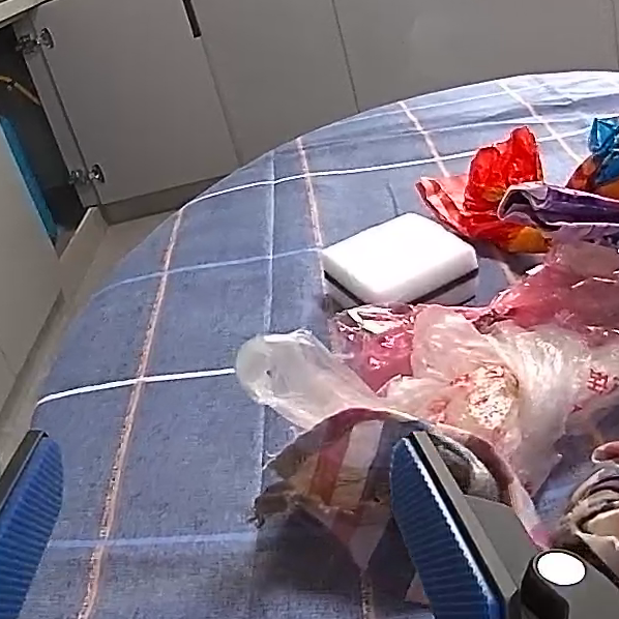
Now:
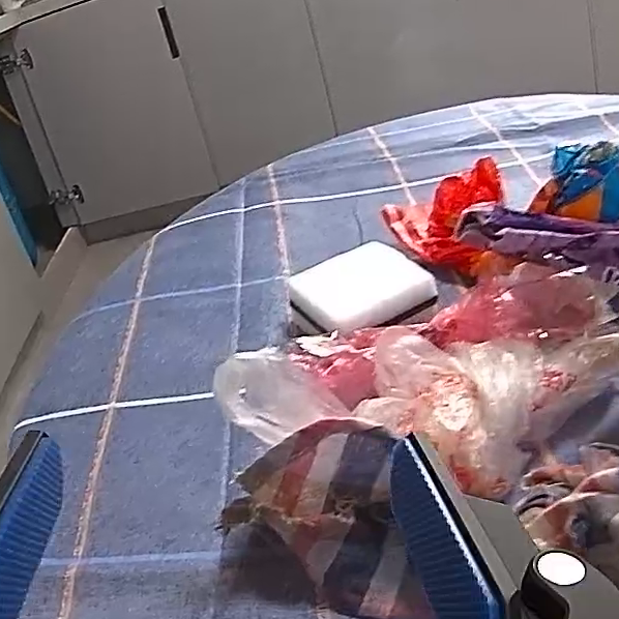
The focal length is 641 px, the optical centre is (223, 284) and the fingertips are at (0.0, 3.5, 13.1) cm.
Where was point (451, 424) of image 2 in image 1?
[486, 421]
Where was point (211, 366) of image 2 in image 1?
[239, 343]
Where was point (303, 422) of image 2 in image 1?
[332, 410]
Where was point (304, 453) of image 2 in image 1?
[337, 440]
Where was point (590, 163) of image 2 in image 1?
out of view
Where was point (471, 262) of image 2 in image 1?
[510, 237]
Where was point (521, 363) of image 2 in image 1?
[565, 359]
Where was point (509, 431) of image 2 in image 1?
[545, 432]
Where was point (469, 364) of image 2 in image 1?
[511, 351]
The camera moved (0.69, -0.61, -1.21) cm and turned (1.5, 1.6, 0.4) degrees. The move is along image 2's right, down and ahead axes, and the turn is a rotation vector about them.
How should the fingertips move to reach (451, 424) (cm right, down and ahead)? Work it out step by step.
In image 1: (486, 421)
Lens distortion: too large to triangulate
Depth by eye ~ 18.3 cm
Right of the camera ~ 7.0 cm
Down from the camera ~ 4.3 cm
From the fingertips = (right, down, depth) - fingertips = (7.0, 4.3, 18.3) - (0.0, 3.5, 13.1) = (7.0, 0.8, 5.2) cm
Between the fingers? no
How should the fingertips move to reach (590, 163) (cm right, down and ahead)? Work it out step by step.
In image 1: out of view, so can't triangulate
Depth by eye ~ 23.5 cm
Right of the camera ~ 15.5 cm
Down from the camera ~ -5.1 cm
From the fingertips = (right, down, depth) - fingertips = (15.5, -5.1, 23.5) - (0.0, 3.5, 13.1) = (15.5, -8.6, 10.4) cm
Between the fingers? no
